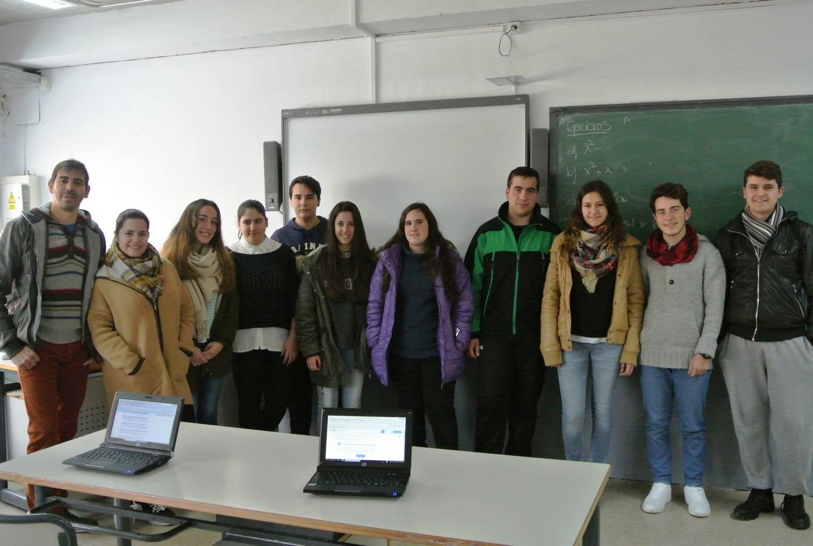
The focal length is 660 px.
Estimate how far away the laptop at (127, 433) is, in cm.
217.2
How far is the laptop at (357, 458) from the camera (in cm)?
200.2
